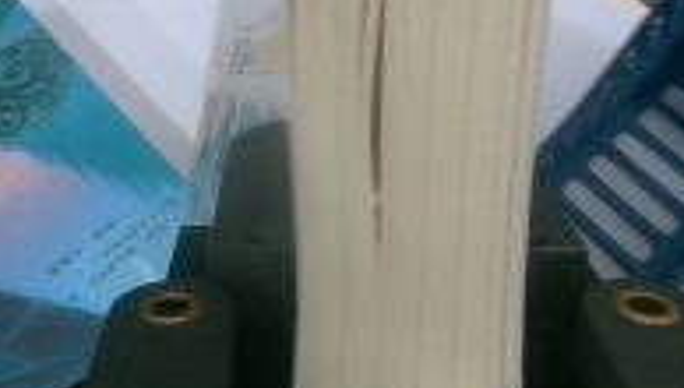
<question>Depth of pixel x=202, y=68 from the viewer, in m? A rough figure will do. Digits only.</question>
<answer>0.46</answer>
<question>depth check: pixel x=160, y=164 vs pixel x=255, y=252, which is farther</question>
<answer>pixel x=160, y=164</answer>
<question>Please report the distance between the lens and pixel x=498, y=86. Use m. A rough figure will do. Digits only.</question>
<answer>0.07</answer>
